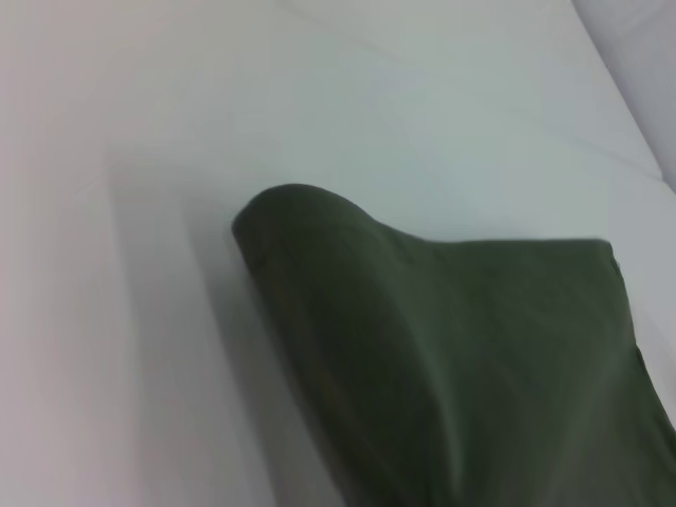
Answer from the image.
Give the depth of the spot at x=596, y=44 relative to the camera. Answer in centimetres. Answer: Somewhere near 85.7 cm.
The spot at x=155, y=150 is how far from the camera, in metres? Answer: It's roughly 0.250 m from the lens.
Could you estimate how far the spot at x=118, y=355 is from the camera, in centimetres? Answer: That's 19.8 cm.
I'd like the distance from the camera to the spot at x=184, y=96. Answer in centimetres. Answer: Depth: 27.6 cm.
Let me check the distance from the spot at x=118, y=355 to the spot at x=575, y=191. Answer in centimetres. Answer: Around 43.9 cm.
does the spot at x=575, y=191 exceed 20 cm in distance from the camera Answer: Yes
